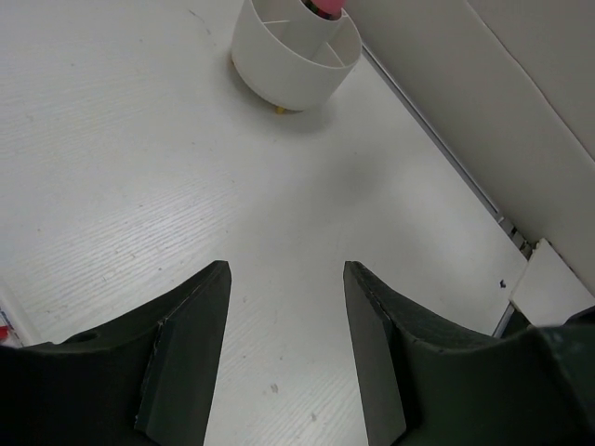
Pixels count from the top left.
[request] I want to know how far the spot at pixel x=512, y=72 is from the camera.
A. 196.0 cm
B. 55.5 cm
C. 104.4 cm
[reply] B.
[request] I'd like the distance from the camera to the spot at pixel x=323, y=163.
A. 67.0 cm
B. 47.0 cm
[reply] B.
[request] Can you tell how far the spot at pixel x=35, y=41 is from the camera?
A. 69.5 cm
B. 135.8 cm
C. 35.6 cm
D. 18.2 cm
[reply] C.
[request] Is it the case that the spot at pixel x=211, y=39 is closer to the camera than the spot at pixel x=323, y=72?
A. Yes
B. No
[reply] B.
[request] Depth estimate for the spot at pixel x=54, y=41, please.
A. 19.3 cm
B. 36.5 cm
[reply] B.
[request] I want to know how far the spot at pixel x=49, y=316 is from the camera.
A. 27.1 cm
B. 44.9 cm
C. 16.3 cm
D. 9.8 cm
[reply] A.
